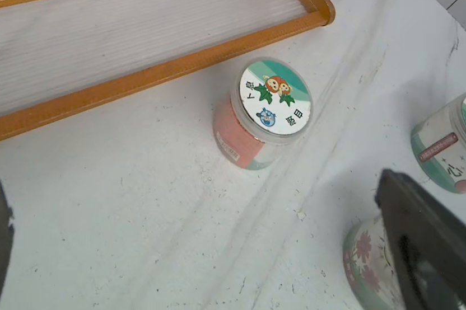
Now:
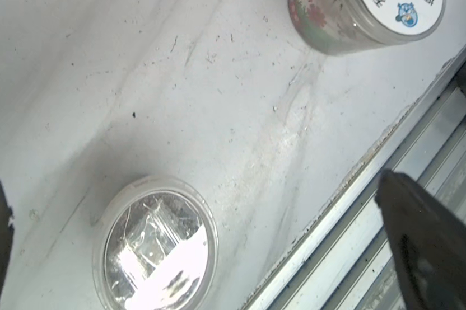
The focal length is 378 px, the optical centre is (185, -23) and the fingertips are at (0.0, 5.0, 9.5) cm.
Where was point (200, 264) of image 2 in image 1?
out of view
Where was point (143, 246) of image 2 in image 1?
out of view
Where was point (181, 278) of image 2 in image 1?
out of view
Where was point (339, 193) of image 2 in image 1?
out of view
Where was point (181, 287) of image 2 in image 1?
out of view
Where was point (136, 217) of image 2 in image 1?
out of view
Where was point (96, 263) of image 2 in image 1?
out of view
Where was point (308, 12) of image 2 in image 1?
[363, 273]
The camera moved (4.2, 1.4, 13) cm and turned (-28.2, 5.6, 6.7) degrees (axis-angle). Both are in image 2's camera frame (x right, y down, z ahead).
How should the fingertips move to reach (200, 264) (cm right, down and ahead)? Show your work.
Match in image 1: out of view, so can't triangulate
Depth by eye ≈ 21.1 cm
Right of the camera ≈ 0.8 cm
Down from the camera ≈ 15.1 cm
From the fingertips = (right, down, depth) - fingertips = (0.8, 15.1, 21.1) - (0.0, 5.0, 9.5) = (0.8, 10.1, 11.6) cm
Between the fingers? no
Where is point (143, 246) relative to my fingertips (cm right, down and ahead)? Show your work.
Match in image 1: out of view, so can't triangulate
Depth by eye ≈ 20.8 cm
Right of the camera ≈ -2.3 cm
Down from the camera ≈ 13.9 cm
From the fingertips = (right, down, depth) - fingertips = (-2.3, 13.9, 20.8) - (0.0, 5.0, 9.5) = (-2.3, 8.9, 11.3) cm
Between the fingers? no
